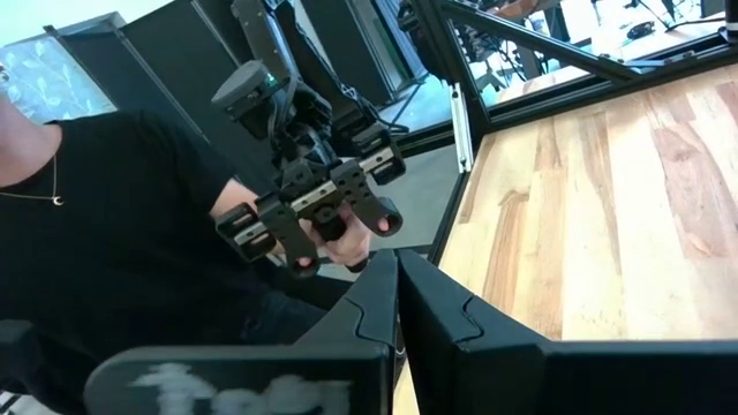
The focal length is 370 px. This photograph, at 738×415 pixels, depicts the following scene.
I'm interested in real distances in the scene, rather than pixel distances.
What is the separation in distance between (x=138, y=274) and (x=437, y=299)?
68.7 centimetres

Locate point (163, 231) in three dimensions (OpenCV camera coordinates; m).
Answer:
(-0.346, 0.043, 0.633)

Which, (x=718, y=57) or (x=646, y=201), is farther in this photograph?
(x=718, y=57)

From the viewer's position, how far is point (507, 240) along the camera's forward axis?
432 mm

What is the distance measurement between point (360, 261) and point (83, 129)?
532mm

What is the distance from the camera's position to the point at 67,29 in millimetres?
1989

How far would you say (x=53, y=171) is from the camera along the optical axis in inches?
21.49

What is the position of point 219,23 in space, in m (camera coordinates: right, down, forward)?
(-1.112, -1.375, 2.809)

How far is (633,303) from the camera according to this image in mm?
300

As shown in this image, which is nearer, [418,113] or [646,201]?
[646,201]

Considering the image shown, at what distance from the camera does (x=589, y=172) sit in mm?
452

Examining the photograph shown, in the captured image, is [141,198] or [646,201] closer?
[646,201]

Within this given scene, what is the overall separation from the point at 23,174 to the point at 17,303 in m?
0.200

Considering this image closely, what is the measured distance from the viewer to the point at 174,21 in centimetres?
266.5

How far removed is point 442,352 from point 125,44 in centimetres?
304.4

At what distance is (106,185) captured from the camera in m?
0.583

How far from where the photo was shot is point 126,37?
250.5cm

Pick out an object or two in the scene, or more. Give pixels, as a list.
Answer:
- control handle [311, 208]
